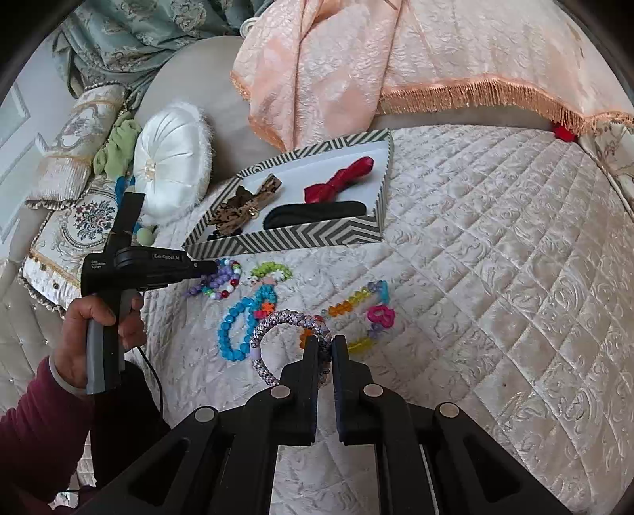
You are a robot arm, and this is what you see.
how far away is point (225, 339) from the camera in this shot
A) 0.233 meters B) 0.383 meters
A
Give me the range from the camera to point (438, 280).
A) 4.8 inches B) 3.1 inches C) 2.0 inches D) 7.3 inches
D
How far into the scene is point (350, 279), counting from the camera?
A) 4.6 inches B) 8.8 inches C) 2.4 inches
B
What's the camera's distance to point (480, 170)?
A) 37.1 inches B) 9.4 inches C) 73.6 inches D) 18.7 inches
B
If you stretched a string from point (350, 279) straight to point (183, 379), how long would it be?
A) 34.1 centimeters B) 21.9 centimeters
B
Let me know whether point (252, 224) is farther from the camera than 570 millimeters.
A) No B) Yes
A
